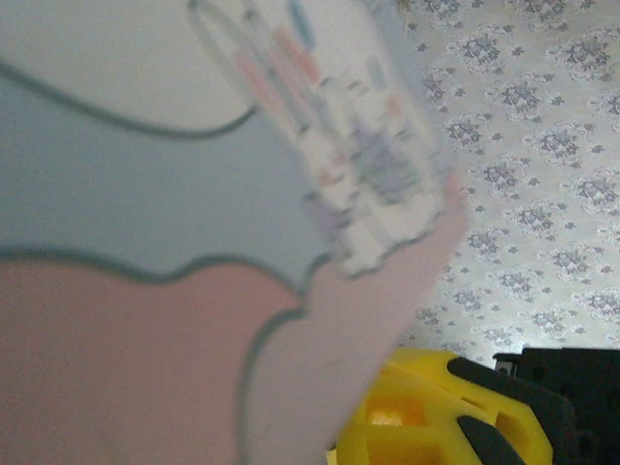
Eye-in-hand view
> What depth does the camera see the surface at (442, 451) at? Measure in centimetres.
Close to 5.4cm.
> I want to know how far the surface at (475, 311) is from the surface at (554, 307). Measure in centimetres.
My estimate is 12.5cm.
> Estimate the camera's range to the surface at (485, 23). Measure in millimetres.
519mm from the camera.
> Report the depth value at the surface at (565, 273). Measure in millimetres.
About 595mm.
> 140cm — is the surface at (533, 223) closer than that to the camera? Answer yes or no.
Yes
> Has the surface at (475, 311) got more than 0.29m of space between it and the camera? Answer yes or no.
Yes
